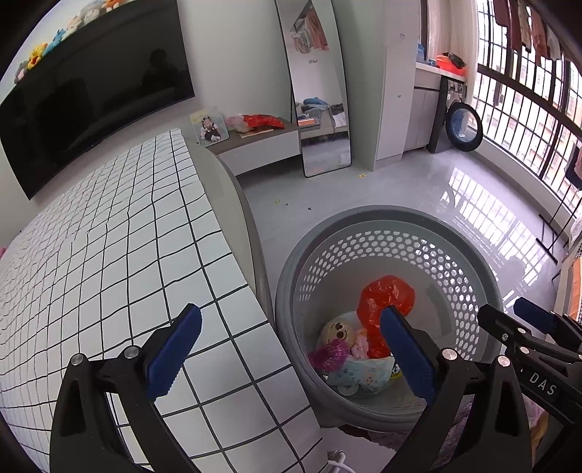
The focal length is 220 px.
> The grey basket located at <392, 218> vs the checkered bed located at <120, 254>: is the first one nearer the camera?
No
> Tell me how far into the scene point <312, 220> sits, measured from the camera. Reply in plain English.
Judging by eye, point <312, 220> is 126.7 cm from the camera.
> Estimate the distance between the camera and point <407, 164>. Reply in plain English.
The estimated depth of point <407, 164> from the camera is 164.0 cm.
